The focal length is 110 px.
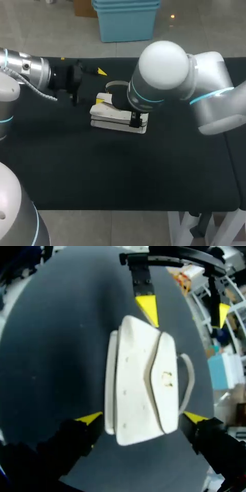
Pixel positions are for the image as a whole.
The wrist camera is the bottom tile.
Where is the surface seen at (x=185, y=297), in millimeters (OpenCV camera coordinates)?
(1582, -1995, 2127)

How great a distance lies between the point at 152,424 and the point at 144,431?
0.02 meters

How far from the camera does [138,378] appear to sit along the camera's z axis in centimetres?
15.6

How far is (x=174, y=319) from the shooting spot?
32.5 cm

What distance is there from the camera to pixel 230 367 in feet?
3.17

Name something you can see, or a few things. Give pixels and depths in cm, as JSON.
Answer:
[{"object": "bag", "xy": [137, 385], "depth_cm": 15.3}]

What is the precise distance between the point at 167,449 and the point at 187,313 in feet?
1.76

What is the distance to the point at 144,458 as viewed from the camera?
7.22 inches

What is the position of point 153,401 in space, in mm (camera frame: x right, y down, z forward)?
(47, 50, 158)

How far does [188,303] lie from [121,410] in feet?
10.17

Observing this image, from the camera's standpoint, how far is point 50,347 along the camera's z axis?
6.66 inches

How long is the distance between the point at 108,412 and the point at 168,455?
0.694 feet

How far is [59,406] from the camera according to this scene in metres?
0.16

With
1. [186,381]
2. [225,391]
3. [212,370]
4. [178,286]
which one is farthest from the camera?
[225,391]

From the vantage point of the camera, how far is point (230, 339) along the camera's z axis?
1638mm

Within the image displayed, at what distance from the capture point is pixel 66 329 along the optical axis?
18.7cm

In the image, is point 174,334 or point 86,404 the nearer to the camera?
point 86,404

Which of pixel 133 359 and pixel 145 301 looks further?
pixel 133 359
